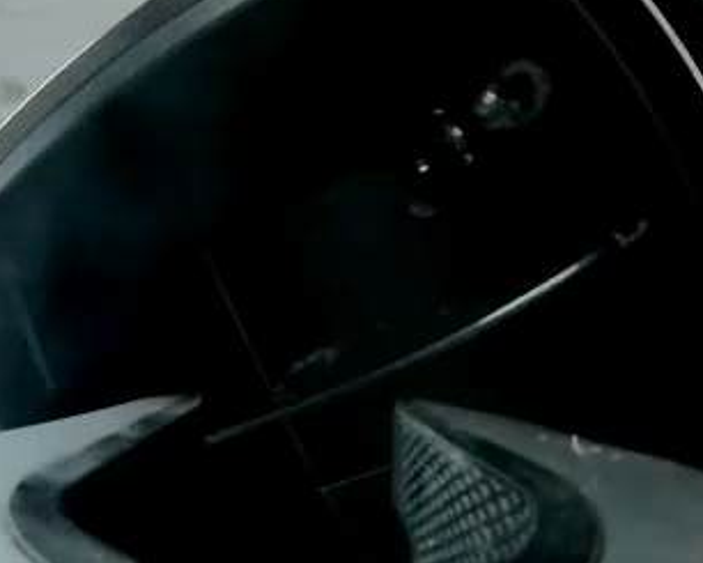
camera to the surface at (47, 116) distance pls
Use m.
0.10
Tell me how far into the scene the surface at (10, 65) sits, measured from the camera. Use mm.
1222
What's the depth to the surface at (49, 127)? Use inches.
4
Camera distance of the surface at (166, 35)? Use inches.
4
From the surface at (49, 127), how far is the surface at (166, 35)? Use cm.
7
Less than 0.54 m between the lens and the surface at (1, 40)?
no
